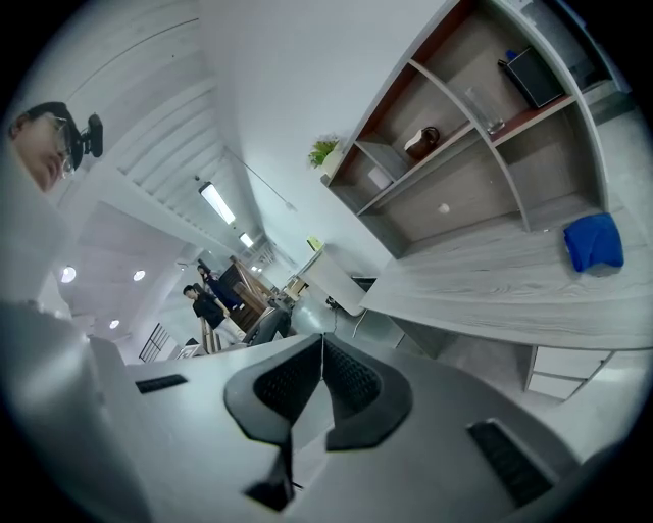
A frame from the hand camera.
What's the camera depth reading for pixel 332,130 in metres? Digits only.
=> 0.61
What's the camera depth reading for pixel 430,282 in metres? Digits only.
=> 0.49
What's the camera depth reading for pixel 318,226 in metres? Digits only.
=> 1.62
